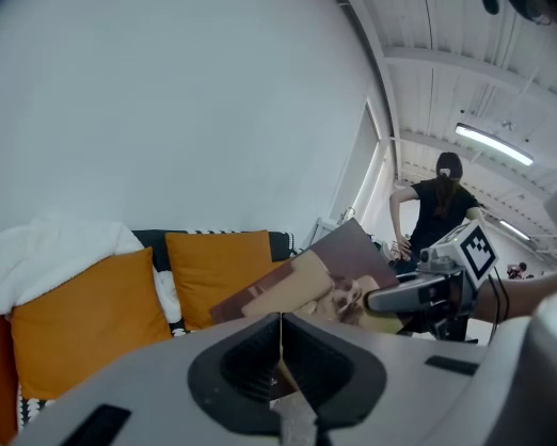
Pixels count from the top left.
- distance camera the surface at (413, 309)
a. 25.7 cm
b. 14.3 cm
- b
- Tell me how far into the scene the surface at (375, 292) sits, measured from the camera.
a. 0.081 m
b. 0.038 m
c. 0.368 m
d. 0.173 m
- d
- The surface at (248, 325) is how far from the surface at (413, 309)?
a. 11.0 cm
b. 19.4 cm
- b
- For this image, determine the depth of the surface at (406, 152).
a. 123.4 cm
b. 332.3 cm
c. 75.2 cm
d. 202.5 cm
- b
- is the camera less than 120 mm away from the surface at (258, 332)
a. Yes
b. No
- a
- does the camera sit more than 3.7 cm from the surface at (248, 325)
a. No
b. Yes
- b
